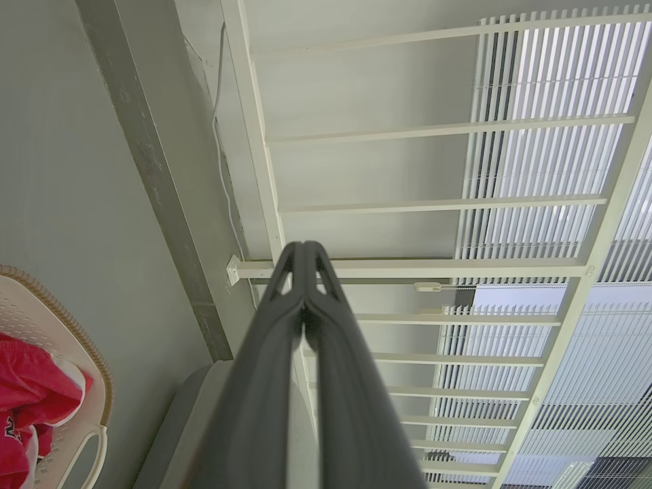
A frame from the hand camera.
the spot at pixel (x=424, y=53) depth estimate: 0.859 metres
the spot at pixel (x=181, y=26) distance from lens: 0.750 metres
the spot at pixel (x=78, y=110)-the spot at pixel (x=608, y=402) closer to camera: The spot at pixel (x=78, y=110)
